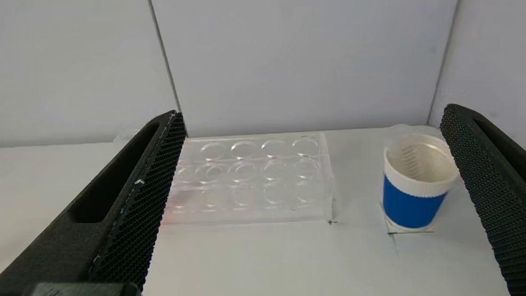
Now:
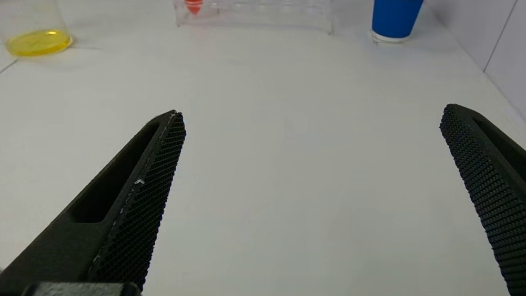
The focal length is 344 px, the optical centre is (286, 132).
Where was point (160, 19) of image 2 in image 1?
hidden
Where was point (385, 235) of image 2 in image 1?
out of view
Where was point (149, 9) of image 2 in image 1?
hidden
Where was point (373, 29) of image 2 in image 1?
[386, 213]
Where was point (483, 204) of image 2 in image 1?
on the gripper
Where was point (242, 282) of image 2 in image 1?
out of view
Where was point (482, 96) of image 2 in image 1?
out of view
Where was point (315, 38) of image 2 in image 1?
[313, 238]
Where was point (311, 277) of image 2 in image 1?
out of view
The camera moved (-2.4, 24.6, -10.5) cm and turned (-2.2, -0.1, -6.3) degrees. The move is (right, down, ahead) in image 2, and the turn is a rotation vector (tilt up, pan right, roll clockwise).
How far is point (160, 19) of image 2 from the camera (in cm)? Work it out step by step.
Match in image 1: hidden, so can't triangulate
Depth by eye ≈ 53.3 cm
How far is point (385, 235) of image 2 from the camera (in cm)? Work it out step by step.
Match in image 1: out of view, so can't triangulate
Depth by eye ≈ 24.8 cm
